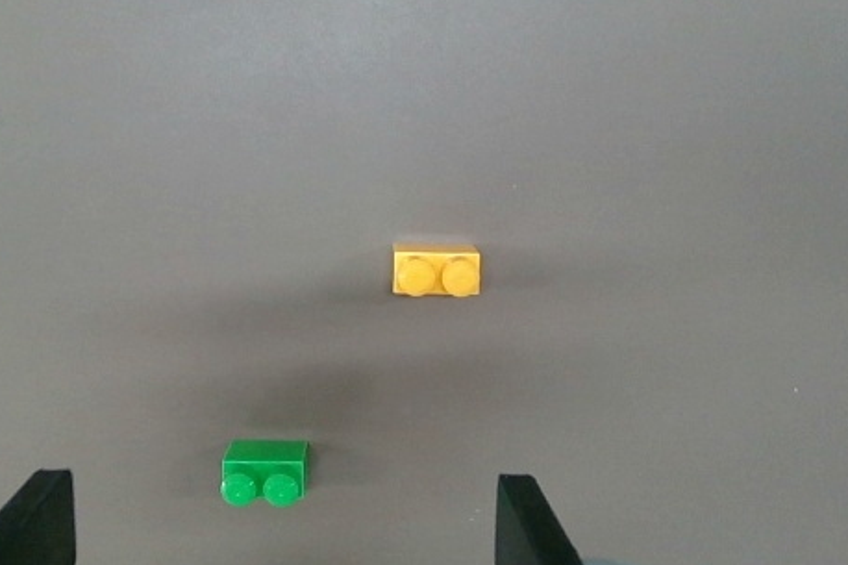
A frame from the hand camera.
Side of the yellow block near (424, 267) with respect to the end effector: left or right?
[A] left [B] right
B
In this image, is the green brick near (267, 469) less than 20cm from the tips of the fingers?
[A] Yes [B] No
B
Is the yellow block near (424, 267) still farther away than 20cm along the line the tool tip is pointing?
[A] No [B] Yes
B
